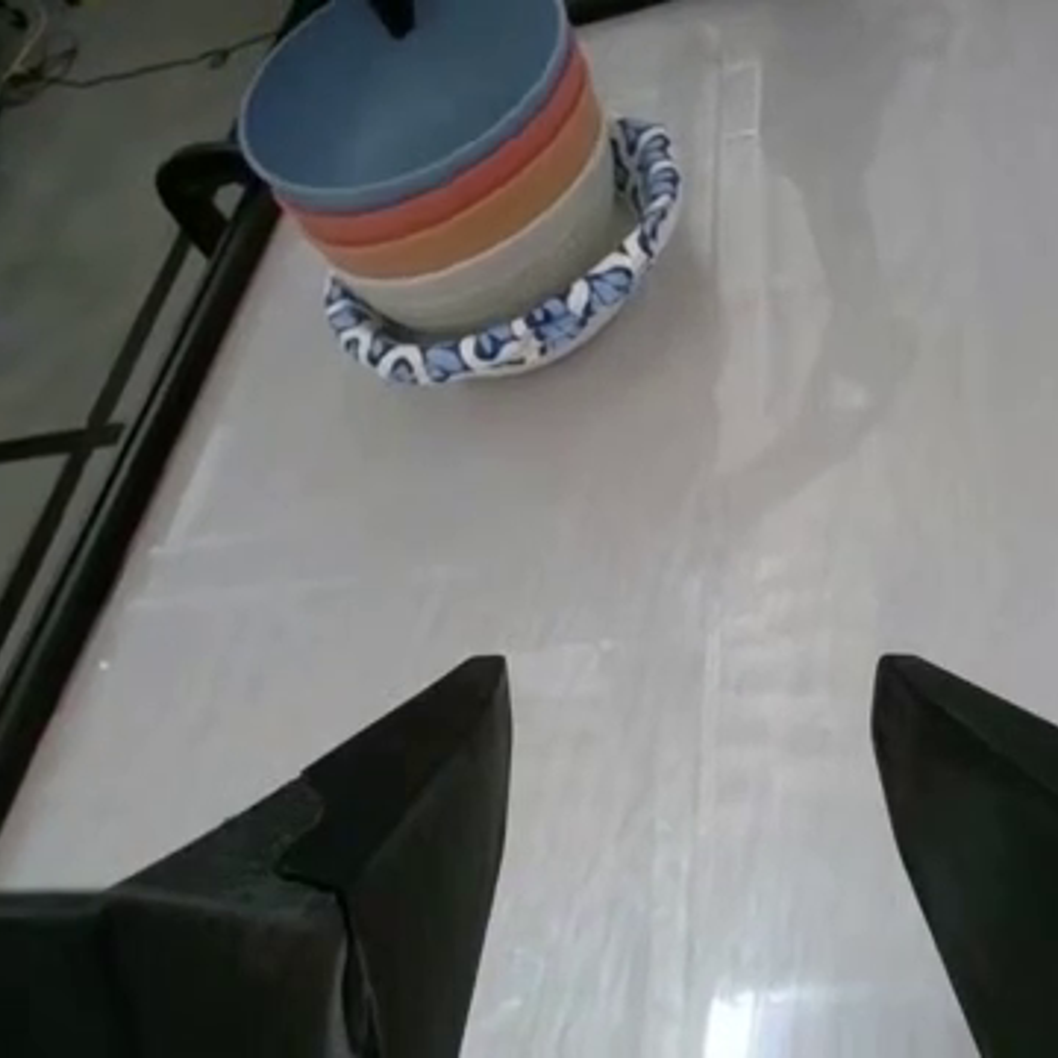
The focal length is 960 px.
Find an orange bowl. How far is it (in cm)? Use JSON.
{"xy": [498, 216], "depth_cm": 43.1}
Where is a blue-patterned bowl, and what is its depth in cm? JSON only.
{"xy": [524, 342], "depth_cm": 46.2}
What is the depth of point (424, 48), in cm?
45.9
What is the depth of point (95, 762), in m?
0.454
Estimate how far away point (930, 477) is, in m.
0.409
